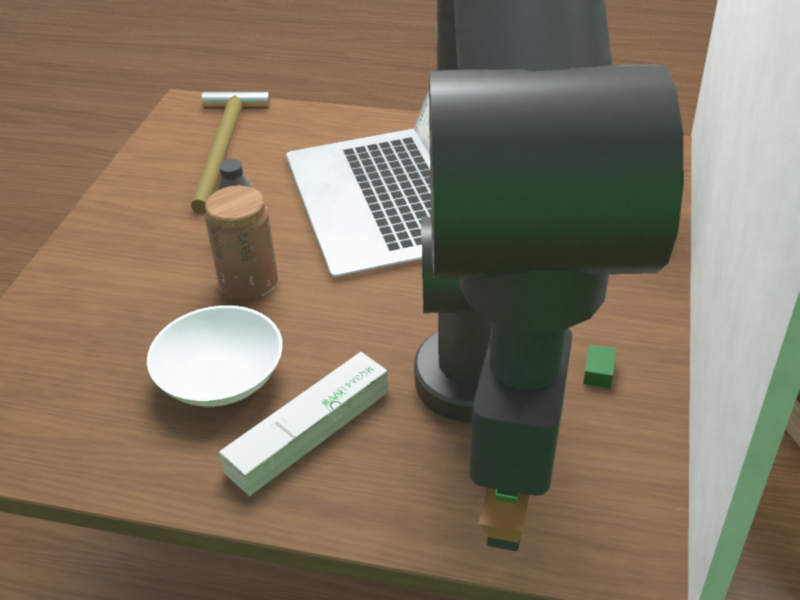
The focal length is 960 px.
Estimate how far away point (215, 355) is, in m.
1.158
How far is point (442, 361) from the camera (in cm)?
107.1
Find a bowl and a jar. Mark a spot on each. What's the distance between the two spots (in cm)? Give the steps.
Bowl: pixel (215, 355), depth ~ 115.8 cm
Jar: pixel (241, 242), depth ~ 116.9 cm
Gap across the image ~ 14.0 cm
Depth gap = 116.9 - 115.8 = 1.1 cm
Distance = sqrt(gap across the image**2 + depth gap**2) = sqrt(14.0**2 + 1.1**2) = 14.0 cm
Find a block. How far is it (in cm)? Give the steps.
Position in the image: (599, 366)
Edge pixels: (597, 385), (602, 347)
Size in pixels = sqrt((602 - 597)**2 + (385 - 347)**2) = 38 px
True size ~ 4.7 cm
Depth = focal length * true size / size in pixels = 960 * 4.7 / 38 = 118.7 cm
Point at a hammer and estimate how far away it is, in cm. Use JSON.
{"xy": [223, 136], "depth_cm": 149.3}
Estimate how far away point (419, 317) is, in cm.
120.3
